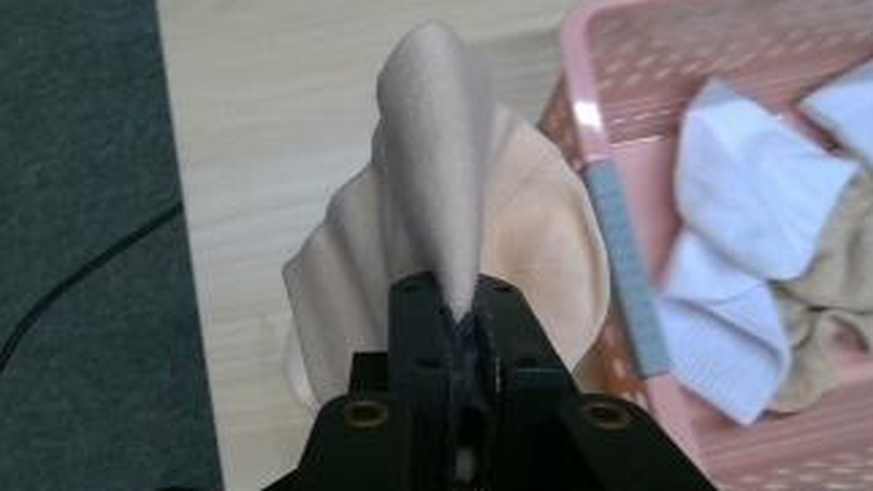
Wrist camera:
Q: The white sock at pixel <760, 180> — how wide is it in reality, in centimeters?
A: 7.4 centimeters
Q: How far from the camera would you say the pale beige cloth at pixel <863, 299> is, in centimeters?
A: 27.0 centimeters
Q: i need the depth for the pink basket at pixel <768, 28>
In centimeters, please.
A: 27.0 centimeters
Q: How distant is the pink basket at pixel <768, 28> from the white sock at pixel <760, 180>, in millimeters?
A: 69 millimeters
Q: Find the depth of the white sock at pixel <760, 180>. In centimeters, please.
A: 27.8 centimeters
